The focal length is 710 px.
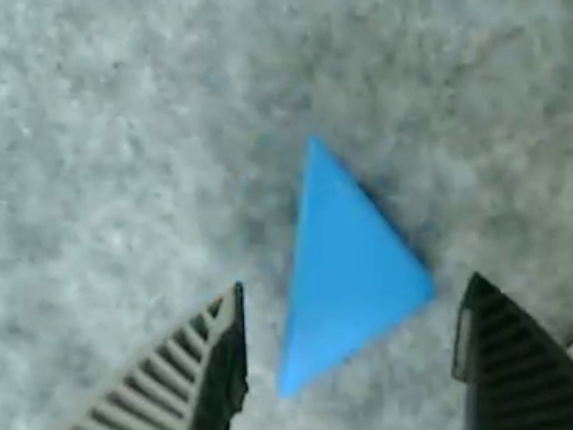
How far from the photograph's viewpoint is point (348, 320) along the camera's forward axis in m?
0.123

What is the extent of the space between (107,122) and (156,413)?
0.162ft

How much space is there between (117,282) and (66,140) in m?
0.026

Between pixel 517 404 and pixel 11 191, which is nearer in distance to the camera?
pixel 517 404

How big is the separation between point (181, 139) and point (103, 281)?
30mm

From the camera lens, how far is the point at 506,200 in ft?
0.401

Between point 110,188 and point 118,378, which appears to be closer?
point 118,378

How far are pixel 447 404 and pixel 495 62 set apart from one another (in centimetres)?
6.5

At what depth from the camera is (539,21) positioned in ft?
0.370

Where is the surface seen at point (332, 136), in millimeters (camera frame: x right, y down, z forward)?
(8, -13, 119)

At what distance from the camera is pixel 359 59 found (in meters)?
0.115

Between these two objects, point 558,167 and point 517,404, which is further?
point 558,167

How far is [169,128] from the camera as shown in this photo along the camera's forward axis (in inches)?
4.68

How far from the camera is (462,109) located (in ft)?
0.385

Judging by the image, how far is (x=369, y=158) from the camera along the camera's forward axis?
120mm

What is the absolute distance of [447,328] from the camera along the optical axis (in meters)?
0.131

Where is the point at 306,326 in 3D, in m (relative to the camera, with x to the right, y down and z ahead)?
(0.003, 0.019, 0.123)

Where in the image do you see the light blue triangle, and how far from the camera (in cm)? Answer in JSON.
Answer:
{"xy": [348, 266], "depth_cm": 12.0}
